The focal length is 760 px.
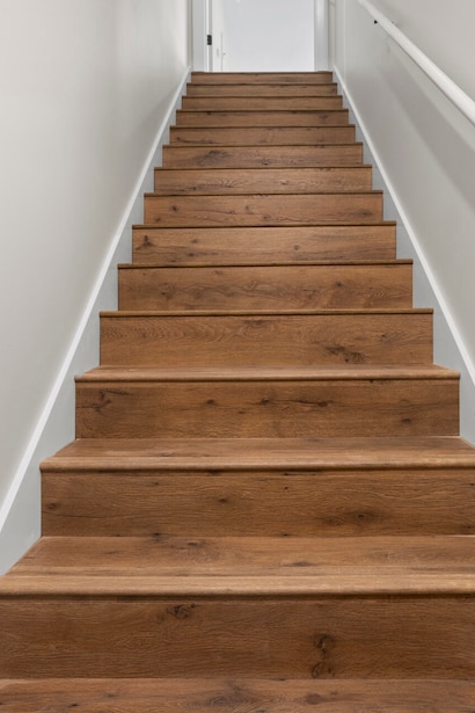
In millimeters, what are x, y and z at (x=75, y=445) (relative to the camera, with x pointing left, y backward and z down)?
(379, -1838, 207)

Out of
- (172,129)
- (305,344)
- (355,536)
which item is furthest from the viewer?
(172,129)

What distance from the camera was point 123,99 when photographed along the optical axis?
2.55 m

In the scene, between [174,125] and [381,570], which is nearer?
[381,570]

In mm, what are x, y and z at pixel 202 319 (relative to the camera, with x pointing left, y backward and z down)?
(98, -2134, -105)

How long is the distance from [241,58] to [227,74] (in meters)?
5.04

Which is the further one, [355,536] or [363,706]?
[355,536]

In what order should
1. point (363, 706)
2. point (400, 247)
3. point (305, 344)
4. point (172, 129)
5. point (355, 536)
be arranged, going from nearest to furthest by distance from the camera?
1. point (363, 706)
2. point (355, 536)
3. point (305, 344)
4. point (400, 247)
5. point (172, 129)

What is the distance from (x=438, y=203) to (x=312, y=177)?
1.02 m

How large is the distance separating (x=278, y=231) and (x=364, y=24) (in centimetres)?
138

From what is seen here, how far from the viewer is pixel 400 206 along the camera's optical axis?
2.56 meters

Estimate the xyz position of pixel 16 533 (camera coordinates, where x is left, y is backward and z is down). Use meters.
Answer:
(0.43, -1.53, 0.34)

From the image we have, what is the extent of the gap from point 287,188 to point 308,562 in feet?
5.98

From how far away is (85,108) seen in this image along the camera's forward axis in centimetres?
204

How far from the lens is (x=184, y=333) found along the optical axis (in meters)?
2.14

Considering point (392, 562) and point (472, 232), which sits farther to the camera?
point (472, 232)

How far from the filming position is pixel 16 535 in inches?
60.4

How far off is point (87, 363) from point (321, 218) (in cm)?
115

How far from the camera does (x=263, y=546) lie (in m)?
1.56

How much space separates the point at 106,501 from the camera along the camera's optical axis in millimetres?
1644

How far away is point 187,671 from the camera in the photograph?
4.54ft

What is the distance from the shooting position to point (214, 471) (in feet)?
5.28

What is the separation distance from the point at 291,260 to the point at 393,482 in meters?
1.13
